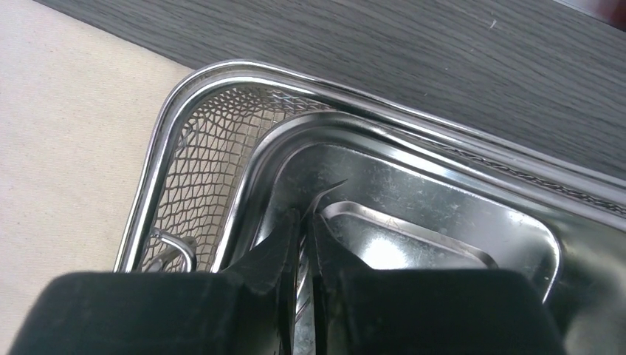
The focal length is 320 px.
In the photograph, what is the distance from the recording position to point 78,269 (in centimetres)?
16.2

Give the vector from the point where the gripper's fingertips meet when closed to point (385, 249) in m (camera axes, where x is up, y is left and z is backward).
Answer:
(-0.014, -0.039, -0.002)

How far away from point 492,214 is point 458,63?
73mm

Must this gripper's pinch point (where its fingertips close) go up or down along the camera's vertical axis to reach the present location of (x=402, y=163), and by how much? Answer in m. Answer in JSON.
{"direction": "up", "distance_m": 0.026}

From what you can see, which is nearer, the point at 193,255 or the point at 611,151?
the point at 193,255

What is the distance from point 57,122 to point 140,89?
4.5 centimetres

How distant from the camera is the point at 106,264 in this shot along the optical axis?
0.531 ft

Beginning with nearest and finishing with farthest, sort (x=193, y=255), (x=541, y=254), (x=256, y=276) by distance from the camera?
(x=256, y=276), (x=193, y=255), (x=541, y=254)

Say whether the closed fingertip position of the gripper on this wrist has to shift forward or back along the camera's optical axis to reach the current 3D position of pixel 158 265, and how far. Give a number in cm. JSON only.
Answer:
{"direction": "back", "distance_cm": 5.4}

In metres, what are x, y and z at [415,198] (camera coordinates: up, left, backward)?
(-0.008, -0.049, -0.146)

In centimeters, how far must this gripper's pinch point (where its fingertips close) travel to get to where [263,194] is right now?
2.2

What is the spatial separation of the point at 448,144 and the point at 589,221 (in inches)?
4.02

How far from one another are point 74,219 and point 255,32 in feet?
0.426

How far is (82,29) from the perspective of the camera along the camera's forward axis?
0.500 ft

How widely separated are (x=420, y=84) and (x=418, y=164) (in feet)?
0.133

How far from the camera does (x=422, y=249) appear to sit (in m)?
0.150

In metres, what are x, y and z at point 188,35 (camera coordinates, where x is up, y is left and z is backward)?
(0.070, 0.058, -0.153)

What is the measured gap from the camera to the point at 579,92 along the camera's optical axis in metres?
0.153

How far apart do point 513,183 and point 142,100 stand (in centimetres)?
17.7

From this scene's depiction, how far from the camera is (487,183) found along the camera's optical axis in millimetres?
142

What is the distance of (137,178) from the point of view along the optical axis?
0.158 metres

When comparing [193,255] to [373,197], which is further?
[373,197]

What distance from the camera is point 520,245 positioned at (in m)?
0.146

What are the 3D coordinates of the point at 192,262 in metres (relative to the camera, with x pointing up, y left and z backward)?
(-0.025, 0.036, -0.097)

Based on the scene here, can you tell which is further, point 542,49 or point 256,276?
point 542,49

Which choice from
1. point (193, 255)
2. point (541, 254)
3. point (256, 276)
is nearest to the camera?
point (256, 276)

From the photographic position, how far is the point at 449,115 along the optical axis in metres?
0.155
